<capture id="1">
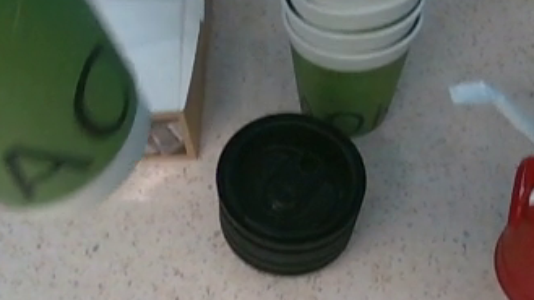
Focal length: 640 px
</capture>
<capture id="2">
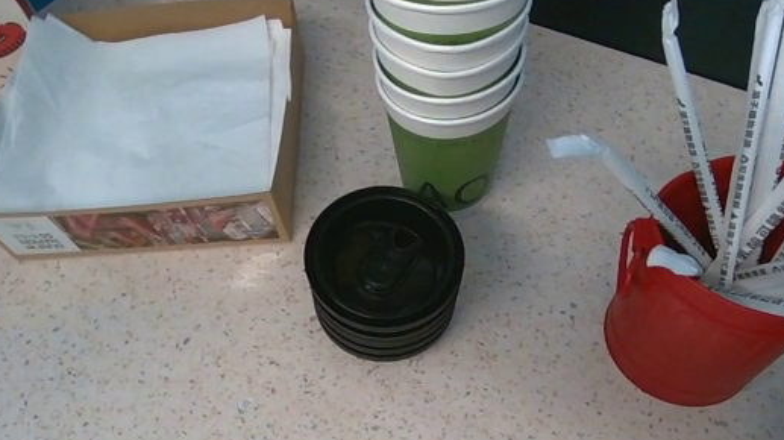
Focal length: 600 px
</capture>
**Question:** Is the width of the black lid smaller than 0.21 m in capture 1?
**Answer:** Yes

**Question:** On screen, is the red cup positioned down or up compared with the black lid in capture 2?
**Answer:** Down

